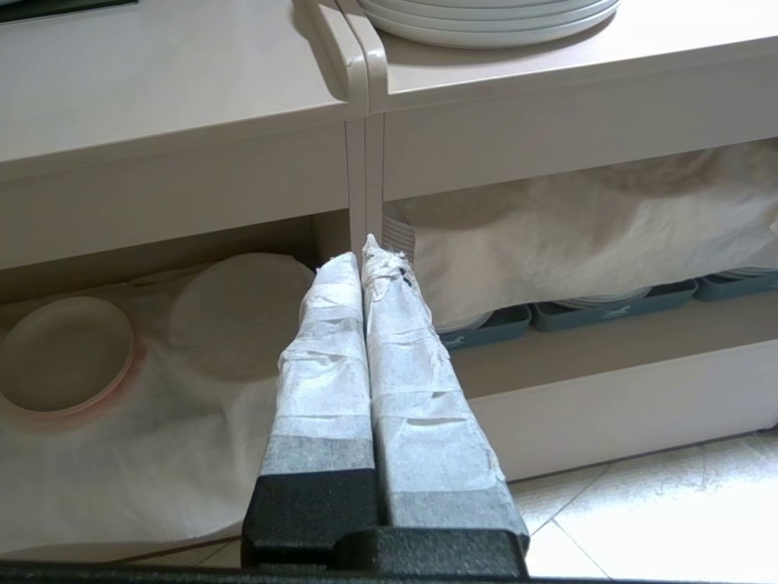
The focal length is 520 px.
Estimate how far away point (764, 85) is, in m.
0.43
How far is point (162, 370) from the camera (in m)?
0.74
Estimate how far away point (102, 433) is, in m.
0.70
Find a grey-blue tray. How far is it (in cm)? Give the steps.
Position in the image: (554, 317)
Edge pixels: (532, 319), (692, 294)
Apparent size = sqrt((692 - 532)**2 + (319 - 294)**2) = 162 px
Actual size ~ 25.7 cm
Distance = focal length * actual size / apparent size = 520 * 25.7 / 162 = 82.5 cm
